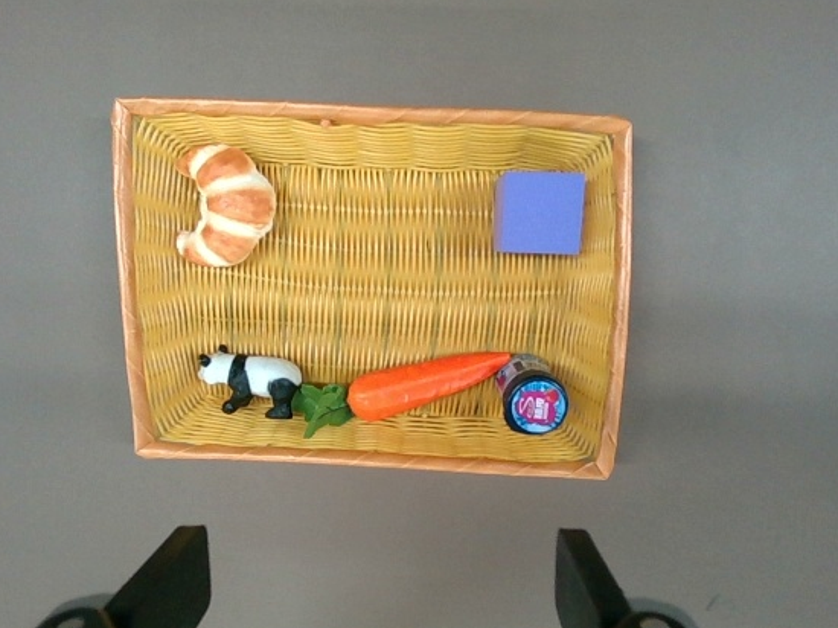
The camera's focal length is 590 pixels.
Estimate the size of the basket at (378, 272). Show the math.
Physical span ≈ 39.6 cm
Opposite edges: (119, 278), (628, 297)
Span in the image = sqrt((628 - 119)^2 + (297 - 278)^2) = 509 px
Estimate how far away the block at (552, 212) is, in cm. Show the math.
Physical span ≈ 6.6 cm
Opposite edges: (496, 210), (583, 214)
Span in the image = sqrt((583 - 496)^2 + (214 - 210)^2) = 87 px
Depth = focal length * physical span / span in the image = 590 * 6.6 / 87 = 44.8 cm
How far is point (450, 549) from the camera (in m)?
0.557
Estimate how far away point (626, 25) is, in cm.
48.7
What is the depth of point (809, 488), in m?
0.543
